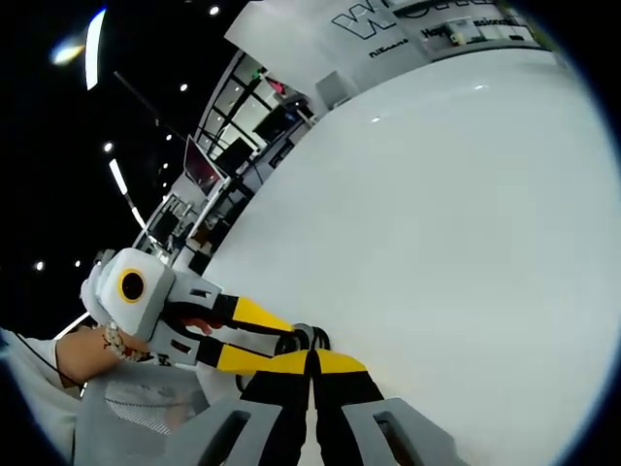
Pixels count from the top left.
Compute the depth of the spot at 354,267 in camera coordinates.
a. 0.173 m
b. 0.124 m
a.
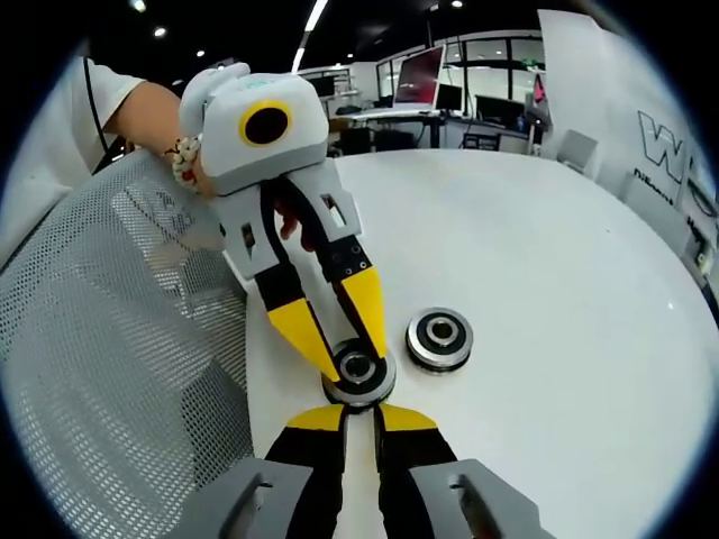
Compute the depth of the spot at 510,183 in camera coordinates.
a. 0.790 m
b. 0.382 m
b.
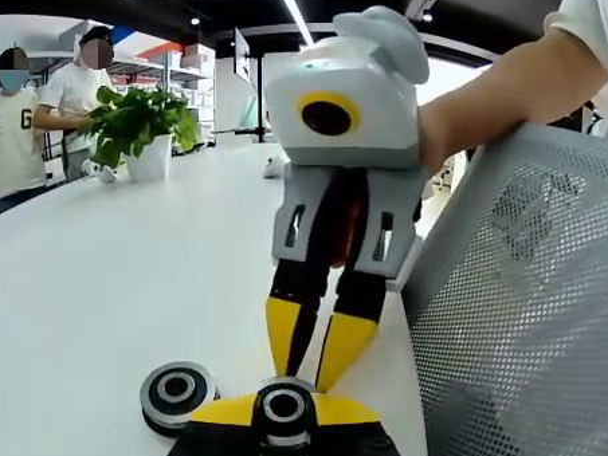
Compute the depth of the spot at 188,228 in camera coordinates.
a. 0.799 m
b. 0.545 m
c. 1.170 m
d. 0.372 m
d.
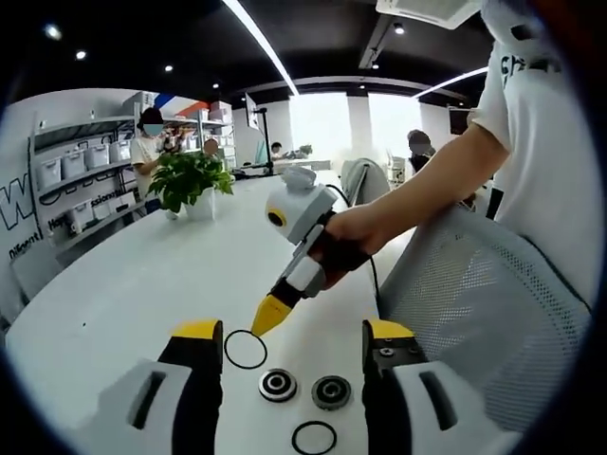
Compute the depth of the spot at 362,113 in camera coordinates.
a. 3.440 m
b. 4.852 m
b.
